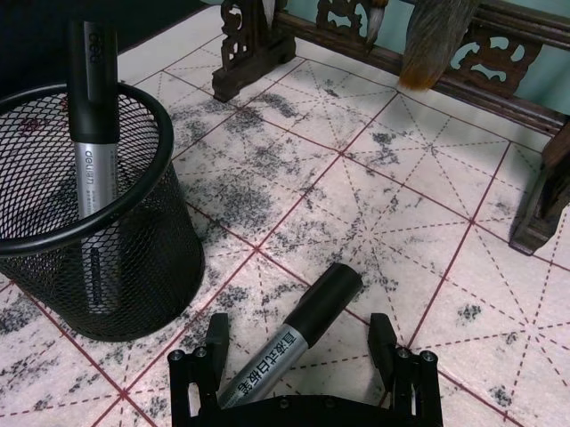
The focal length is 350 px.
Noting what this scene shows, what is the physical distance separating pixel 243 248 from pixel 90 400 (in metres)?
0.107

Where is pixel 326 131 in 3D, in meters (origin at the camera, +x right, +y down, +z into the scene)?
(0.034, -0.065, 0.276)

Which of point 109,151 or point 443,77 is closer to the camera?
point 109,151

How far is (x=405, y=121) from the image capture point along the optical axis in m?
0.284

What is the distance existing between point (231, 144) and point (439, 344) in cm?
19.2

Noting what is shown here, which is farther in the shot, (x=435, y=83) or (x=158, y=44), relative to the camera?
(x=158, y=44)

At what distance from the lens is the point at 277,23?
270mm

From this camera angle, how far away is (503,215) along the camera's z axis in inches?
9.05

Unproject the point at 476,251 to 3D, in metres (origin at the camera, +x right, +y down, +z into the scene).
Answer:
(0.119, 0.023, 0.214)

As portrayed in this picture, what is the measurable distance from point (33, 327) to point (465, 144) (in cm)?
30.8

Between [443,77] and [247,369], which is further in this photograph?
[443,77]

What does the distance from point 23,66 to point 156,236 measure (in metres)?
0.308

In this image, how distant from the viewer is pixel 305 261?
0.688ft

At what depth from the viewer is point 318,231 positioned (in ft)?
0.727

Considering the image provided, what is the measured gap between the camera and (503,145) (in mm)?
271

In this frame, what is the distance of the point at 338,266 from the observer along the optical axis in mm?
191

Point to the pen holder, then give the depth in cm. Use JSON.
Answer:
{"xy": [53, 234], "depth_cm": 10.6}

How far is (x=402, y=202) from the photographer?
235 millimetres
